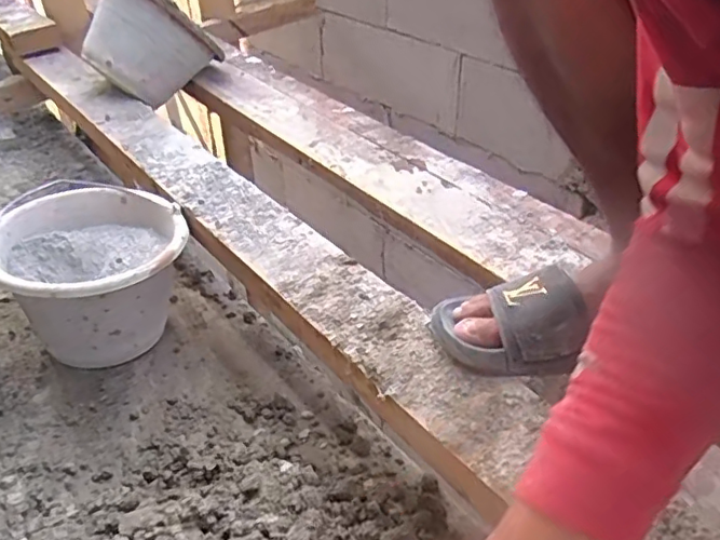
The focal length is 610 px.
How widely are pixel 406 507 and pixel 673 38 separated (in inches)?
19.73

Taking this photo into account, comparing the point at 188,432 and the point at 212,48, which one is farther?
the point at 212,48

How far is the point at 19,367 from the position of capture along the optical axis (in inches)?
28.65

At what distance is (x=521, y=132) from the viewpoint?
1.259 metres

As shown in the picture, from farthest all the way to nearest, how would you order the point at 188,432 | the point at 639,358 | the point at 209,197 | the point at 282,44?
the point at 282,44, the point at 209,197, the point at 188,432, the point at 639,358

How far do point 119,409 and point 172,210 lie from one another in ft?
0.857

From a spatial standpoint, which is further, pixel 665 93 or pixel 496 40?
pixel 496 40

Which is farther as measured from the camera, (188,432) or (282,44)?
(282,44)

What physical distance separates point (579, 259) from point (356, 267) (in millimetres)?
246

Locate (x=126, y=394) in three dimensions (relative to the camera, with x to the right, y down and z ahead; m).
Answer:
(-0.285, 0.152, 0.727)

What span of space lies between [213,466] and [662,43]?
0.544 m

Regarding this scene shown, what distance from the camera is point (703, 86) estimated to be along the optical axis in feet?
0.876

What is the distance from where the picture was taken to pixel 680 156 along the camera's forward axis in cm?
30.8

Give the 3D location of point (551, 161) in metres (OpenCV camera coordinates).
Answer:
(0.380, -0.216, 1.239)

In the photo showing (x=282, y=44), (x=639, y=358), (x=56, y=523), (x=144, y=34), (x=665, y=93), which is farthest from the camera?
(x=282, y=44)

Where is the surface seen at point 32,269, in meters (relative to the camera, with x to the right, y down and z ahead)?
(-0.410, -0.001, 0.739)

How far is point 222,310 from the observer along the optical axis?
0.880 metres

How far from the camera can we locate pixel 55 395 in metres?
0.710

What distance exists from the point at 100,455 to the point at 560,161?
98.8cm

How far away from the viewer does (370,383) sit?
0.555 meters

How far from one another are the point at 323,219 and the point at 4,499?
1620 mm

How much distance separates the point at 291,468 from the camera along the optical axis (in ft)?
2.108

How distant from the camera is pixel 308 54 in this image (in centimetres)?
176.4
